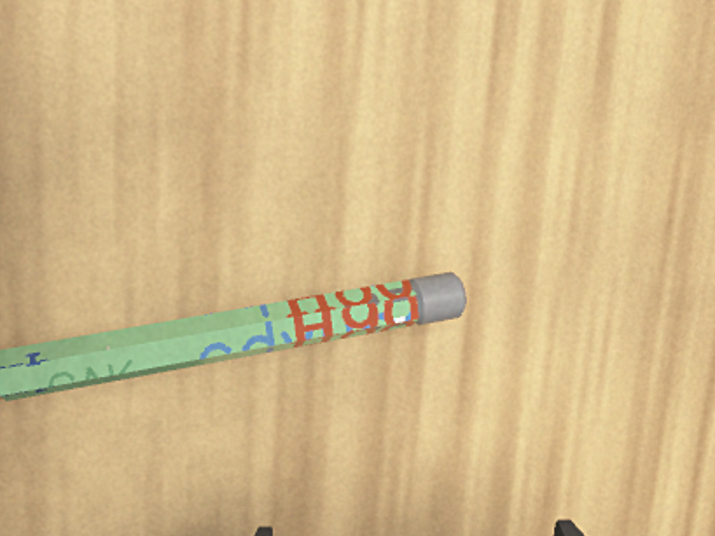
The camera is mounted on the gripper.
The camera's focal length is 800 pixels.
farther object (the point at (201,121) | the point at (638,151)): the point at (638,151)
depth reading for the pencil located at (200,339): 14 cm
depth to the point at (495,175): 16 cm
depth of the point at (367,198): 15 cm
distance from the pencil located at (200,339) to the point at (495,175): 7 cm
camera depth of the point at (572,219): 17 cm
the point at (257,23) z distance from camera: 14 cm
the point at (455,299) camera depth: 15 cm
